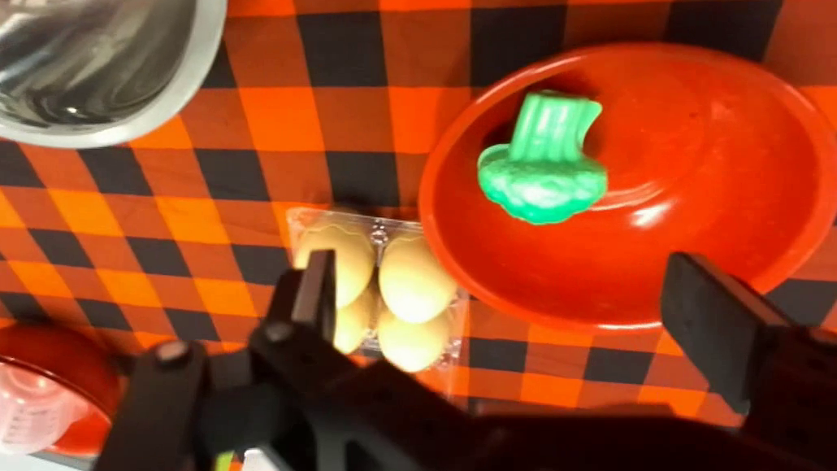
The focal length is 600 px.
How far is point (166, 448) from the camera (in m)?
0.086
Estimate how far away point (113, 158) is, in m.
0.366
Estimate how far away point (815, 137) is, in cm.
21.0
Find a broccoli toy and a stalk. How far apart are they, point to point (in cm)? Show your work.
Broccoli toy: at (541, 159), depth ≈ 26.1 cm
Stalk: at (553, 125), depth ≈ 25.9 cm
Gap across the image ≈ 1.5 cm
Depth gap = 26.1 − 25.9 = 0.2 cm
Distance = √(gap across the image² + depth gap²) = √(1.5² + 0.2²) = 1.5 cm
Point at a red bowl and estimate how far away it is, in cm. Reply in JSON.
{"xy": [725, 236], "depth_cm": 27.5}
